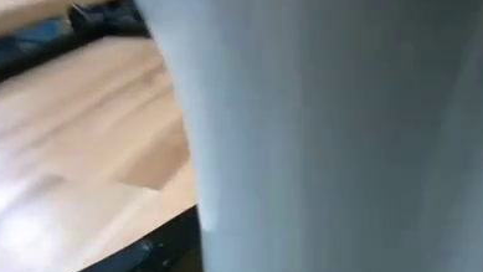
Estimate the straight-line distance from the gripper tips to the frosted white globe lightbulb seen at (344, 108). [inches] Answer: about 2.4 in
